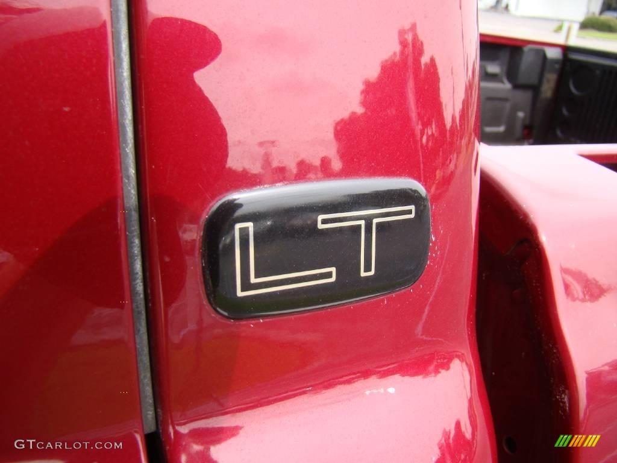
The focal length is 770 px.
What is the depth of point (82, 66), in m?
0.270
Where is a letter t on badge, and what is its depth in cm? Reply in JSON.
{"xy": [371, 229], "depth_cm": 31.5}
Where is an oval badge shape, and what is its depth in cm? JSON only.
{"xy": [314, 245], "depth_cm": 30.5}
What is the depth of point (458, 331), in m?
0.366
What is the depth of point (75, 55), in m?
0.268
